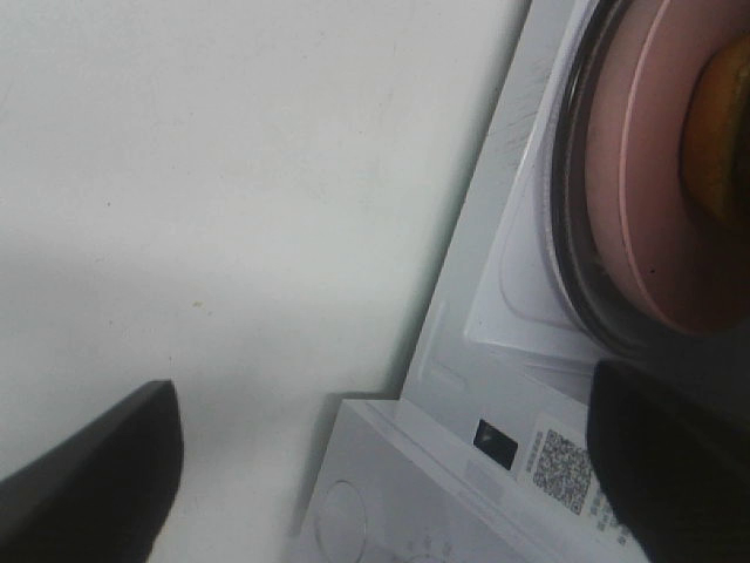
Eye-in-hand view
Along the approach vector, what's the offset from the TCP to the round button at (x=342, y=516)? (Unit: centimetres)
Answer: 10.6 cm or so.
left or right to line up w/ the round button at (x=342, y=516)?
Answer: From what I can see, left.
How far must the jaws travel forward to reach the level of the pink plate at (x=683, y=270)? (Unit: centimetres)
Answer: Something like 19.4 cm.
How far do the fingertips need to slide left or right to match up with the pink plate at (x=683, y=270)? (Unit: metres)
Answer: 0.173 m to the right or so.
